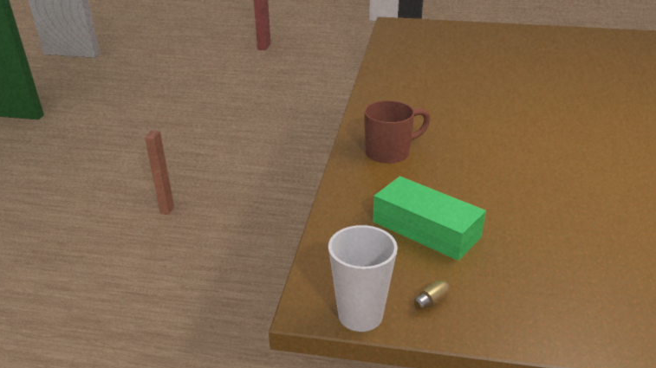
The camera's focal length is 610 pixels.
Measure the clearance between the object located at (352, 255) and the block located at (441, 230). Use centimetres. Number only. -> 11.7
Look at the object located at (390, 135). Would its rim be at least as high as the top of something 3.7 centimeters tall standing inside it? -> Yes.
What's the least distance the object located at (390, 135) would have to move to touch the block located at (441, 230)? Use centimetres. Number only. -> 9.8
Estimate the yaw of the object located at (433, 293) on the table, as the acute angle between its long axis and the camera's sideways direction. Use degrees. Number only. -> 40
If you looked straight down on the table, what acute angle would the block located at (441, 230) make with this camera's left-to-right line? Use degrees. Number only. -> 39
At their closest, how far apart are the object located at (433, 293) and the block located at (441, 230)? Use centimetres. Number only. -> 5.8
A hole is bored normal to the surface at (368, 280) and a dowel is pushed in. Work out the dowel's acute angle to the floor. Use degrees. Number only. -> 6
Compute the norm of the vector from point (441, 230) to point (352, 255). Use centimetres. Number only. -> 13.9
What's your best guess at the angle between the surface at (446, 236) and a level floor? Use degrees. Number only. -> 90
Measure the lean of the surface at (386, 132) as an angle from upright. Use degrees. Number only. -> 2
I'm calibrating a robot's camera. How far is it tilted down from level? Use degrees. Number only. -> 33
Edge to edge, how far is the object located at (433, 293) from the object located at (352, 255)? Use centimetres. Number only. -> 3.3
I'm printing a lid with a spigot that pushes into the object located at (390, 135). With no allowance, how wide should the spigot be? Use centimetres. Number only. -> 7.0
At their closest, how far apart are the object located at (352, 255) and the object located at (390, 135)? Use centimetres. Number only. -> 28.4
